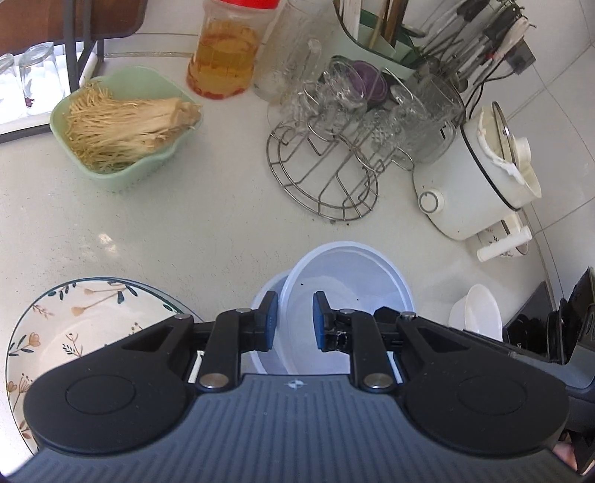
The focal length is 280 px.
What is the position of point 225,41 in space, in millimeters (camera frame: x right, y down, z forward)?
(-89, -242, 283)

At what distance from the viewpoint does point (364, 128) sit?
344mm

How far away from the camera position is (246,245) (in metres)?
0.28

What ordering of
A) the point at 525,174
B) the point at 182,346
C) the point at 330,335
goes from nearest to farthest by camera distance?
the point at 182,346 → the point at 330,335 → the point at 525,174

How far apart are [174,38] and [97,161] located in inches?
10.51

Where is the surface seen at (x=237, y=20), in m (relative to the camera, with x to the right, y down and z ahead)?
(-0.072, -0.256, 0.258)

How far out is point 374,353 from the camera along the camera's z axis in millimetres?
73

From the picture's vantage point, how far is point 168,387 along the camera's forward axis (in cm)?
5.3

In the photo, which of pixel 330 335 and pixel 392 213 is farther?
pixel 392 213

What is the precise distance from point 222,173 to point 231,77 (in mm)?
152

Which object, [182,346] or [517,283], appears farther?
[517,283]

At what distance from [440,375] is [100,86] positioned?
1.148ft

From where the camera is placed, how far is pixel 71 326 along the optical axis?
151 millimetres

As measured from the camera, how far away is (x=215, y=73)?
320 millimetres

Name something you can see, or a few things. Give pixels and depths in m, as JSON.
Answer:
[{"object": "floral plate", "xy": [93, 316], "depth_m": 0.162}, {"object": "white electric pot", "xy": [480, 178], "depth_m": 0.327}, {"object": "small white bowl", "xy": [480, 312], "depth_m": 0.366}, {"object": "red-lidded jar", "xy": [223, 52], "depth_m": 0.297}, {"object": "pale blue plastic bowl", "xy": [353, 294], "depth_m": 0.212}]

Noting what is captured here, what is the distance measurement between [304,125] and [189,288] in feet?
0.68

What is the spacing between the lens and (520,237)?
34.6 centimetres

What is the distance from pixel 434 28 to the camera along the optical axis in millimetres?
354
